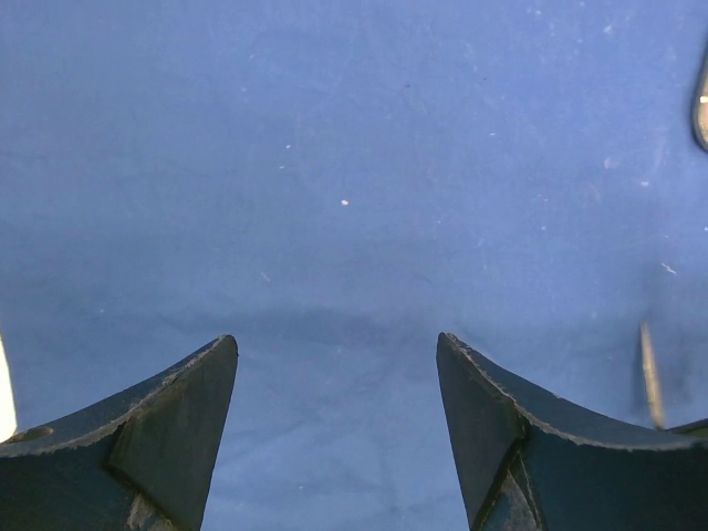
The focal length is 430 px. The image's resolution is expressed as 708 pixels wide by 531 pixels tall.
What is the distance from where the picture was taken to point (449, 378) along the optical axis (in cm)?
13.1

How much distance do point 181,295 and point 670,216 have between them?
37.6cm

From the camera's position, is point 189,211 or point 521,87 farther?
point 521,87

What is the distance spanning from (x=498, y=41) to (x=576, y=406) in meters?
0.285

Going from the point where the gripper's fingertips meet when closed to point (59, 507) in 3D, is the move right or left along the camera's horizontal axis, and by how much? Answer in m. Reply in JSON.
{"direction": "left", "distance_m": 0.033}

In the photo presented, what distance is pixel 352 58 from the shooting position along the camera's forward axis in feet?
0.882

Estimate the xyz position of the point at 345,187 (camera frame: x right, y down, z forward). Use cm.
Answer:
(-1.0, -5.2, 27.4)

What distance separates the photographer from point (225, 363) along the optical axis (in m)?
0.135

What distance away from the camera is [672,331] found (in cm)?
36.2

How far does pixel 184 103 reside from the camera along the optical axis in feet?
0.802

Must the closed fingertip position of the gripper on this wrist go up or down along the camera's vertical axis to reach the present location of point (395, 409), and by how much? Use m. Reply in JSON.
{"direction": "down", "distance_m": 0.074}

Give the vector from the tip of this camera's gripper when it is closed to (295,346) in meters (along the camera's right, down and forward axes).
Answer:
(-0.033, 0.025, 0.127)

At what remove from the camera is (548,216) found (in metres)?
0.316

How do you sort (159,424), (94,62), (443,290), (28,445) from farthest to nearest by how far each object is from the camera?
(443,290) > (94,62) > (159,424) > (28,445)

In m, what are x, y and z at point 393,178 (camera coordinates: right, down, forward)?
(0.021, -0.059, 0.282)

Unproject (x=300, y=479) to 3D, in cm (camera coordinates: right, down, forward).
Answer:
(-4.1, 14.2, 28.8)

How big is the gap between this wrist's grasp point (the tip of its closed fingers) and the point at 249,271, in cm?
12.9

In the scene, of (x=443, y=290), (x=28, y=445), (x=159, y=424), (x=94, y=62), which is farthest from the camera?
(x=443, y=290)

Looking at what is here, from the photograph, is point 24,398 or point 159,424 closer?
point 159,424

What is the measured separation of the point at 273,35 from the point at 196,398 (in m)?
0.226

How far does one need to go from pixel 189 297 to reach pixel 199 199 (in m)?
0.057

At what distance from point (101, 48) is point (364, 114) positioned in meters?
0.151

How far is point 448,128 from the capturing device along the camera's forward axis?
0.291 m

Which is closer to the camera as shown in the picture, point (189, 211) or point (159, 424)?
point (159, 424)

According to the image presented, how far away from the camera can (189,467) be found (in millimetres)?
105

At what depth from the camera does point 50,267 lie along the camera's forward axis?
0.759 feet

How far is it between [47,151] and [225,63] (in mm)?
107
